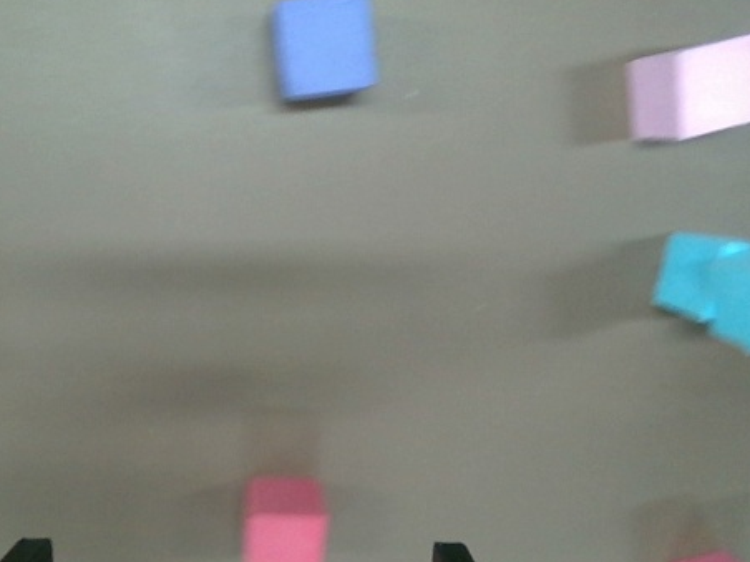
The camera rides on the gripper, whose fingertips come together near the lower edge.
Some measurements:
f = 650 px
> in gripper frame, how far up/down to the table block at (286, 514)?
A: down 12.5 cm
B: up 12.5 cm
A: down 12.5 cm
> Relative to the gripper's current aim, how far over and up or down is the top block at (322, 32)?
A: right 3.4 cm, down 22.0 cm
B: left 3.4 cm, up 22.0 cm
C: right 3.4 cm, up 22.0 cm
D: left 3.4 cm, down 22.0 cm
C: right 3.4 cm, up 22.0 cm
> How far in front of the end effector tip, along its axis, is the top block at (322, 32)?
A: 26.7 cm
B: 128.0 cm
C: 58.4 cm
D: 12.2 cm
A: 26.7 cm
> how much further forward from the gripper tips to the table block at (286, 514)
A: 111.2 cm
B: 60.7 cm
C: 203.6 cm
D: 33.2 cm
D: 33.2 cm
